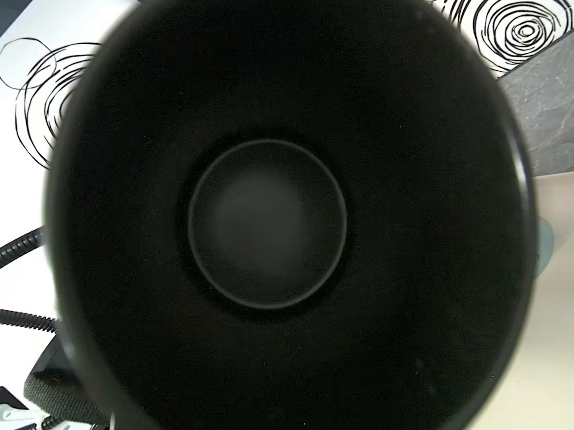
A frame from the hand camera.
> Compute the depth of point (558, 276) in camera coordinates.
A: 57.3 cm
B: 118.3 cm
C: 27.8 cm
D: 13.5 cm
C
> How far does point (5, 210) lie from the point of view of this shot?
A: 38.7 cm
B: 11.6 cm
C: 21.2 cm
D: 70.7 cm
D
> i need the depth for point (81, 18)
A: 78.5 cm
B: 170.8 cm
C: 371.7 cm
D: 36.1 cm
A
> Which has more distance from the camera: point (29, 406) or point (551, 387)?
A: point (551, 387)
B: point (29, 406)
B
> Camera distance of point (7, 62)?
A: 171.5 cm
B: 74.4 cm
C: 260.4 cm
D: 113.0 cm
B
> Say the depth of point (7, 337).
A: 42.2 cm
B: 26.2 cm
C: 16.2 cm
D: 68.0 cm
D
